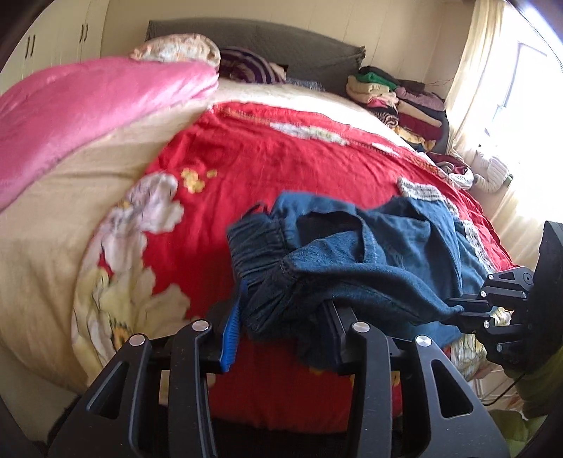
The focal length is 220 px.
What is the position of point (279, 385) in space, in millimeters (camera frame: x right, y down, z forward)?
(0, 117, 135)

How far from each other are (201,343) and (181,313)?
0.09m

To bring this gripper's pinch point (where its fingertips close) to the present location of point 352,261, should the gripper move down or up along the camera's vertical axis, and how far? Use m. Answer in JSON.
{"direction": "up", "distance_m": 0.019}

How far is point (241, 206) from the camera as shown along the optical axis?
0.24 metres

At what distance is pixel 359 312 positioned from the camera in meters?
0.10

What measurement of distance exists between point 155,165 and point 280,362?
0.947 feet

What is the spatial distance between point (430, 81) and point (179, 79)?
2644mm

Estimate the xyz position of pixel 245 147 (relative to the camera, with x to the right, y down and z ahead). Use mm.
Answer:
(-55, -137, 329)

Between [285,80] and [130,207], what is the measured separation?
71.66 inches

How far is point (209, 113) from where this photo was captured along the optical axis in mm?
435

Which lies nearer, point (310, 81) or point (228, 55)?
point (228, 55)

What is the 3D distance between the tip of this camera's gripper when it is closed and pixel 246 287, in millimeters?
21

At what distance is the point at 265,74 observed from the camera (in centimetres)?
122.1

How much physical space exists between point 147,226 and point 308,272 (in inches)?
6.60

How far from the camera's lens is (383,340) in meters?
0.07

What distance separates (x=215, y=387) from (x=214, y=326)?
91 mm

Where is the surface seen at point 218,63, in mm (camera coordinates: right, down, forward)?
(-379, -1046, 1004)

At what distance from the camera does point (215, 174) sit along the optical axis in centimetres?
27.6

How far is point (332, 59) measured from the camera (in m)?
1.52

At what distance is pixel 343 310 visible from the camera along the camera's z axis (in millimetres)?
89

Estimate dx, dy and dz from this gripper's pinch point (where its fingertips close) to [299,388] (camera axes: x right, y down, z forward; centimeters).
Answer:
(1.6, 8.7, 0.6)

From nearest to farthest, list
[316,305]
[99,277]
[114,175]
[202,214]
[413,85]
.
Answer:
[316,305] → [99,277] → [202,214] → [114,175] → [413,85]

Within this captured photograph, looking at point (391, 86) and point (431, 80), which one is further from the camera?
point (431, 80)

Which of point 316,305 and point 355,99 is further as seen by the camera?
point 355,99

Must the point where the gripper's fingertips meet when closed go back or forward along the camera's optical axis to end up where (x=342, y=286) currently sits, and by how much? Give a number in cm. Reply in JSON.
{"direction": "back", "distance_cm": 3.1}

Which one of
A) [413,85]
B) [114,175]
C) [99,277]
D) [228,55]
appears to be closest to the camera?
[99,277]

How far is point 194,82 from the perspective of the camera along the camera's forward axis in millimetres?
581
